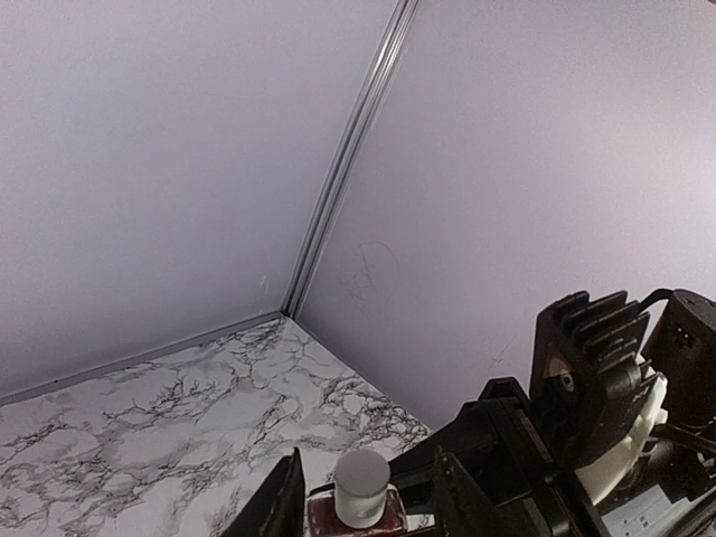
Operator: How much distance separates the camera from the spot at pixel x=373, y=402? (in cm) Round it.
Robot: 70 centimetres.
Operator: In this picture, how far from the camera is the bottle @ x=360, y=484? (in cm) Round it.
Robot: 9 centimetres.
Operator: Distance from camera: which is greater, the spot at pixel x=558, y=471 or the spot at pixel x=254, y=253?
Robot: The spot at pixel x=254, y=253.
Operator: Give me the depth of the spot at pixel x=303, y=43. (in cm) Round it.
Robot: 52 centimetres.
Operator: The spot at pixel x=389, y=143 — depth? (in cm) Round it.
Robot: 70 centimetres.
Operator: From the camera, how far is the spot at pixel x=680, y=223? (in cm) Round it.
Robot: 44 centimetres.
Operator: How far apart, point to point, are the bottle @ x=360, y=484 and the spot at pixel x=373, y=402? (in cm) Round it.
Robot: 63 centimetres.
